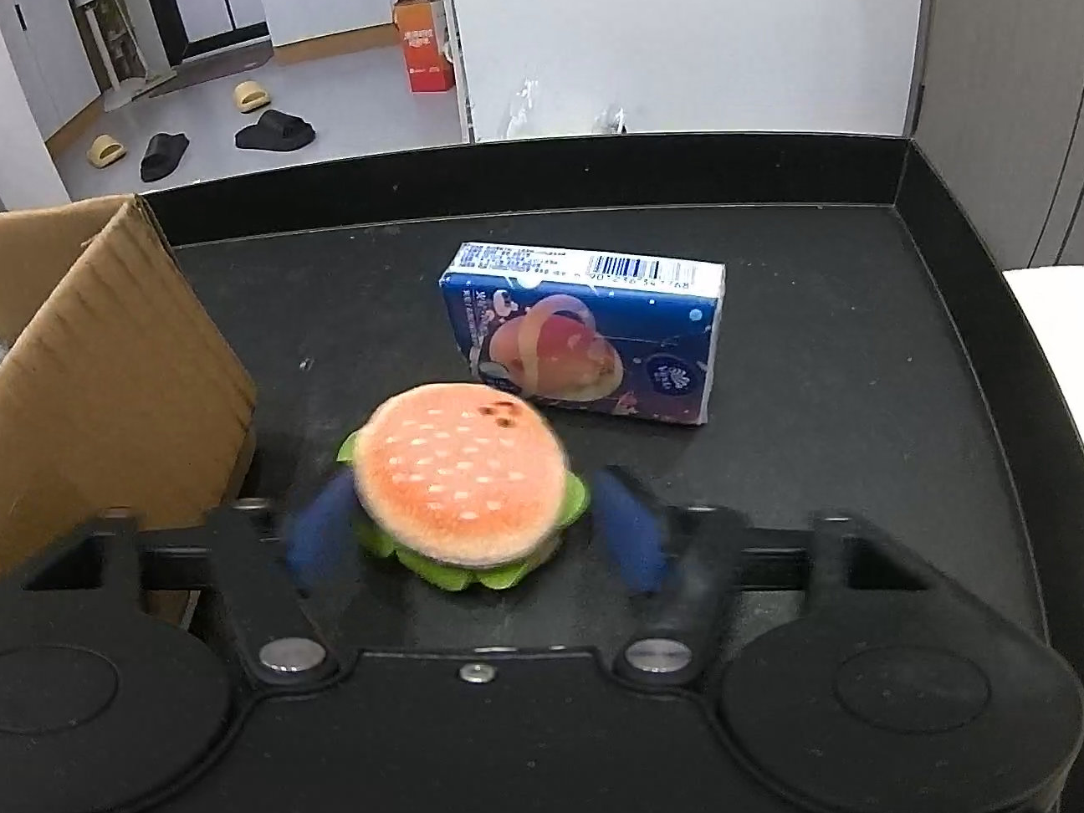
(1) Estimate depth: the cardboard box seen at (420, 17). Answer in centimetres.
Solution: 147.3 centimetres
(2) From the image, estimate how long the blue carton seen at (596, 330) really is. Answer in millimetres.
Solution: 68 millimetres
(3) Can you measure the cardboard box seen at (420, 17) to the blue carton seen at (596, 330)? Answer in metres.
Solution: 1.554 metres
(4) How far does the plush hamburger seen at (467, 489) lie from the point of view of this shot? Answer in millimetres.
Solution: 134 millimetres
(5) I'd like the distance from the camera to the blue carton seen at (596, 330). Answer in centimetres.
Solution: 15.0 centimetres
